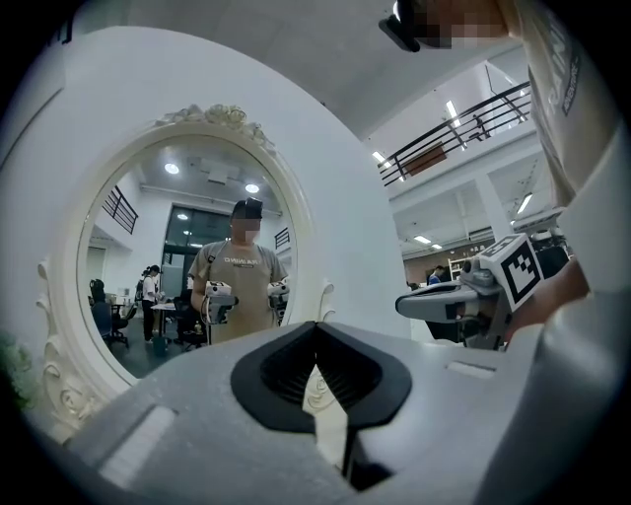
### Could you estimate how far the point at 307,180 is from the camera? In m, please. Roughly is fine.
0.46 m, roughly.

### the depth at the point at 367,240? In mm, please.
It's about 624 mm away.

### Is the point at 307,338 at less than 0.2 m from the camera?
yes

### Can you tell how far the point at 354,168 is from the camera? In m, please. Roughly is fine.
I'd estimate 0.74 m.

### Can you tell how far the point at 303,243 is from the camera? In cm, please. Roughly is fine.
I'd estimate 37 cm.

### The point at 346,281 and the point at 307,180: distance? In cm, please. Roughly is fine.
Best guess: 35 cm.

